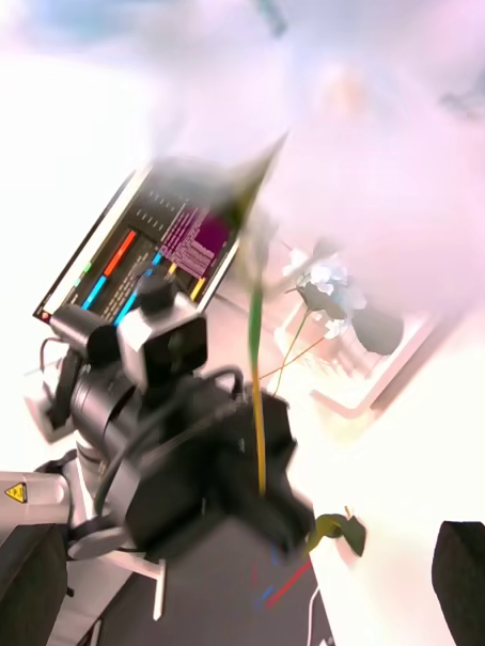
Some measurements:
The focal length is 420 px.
Q: The point at <221, 611> vs the point at <420, 367>, which is nearer the lens?
A: It's the point at <420, 367>.
Q: The point at <253, 632> vs the point at <232, 280>, which is nearer the lens?
A: It's the point at <253, 632>.
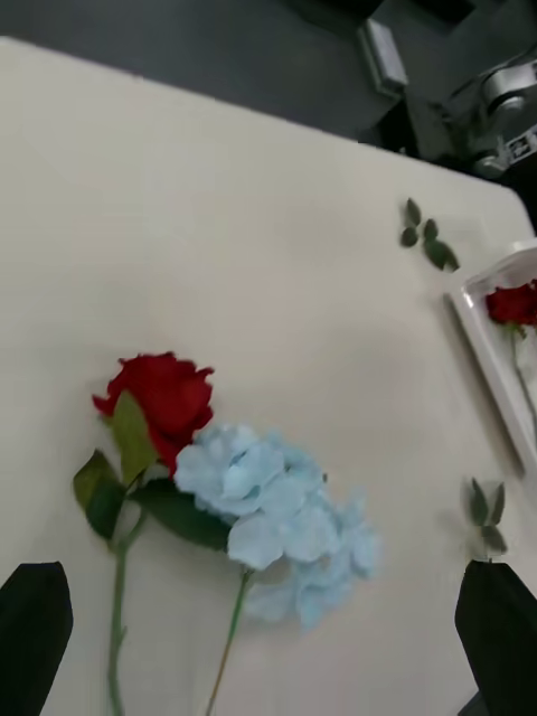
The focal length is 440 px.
Q: The point at <65, 483> vs the point at <453, 150>, which is nearer the lens?
A: It's the point at <65, 483>.
Q: The point at <120, 573> vs the point at <470, 110>, which is nearer the lens?
A: It's the point at <120, 573>.
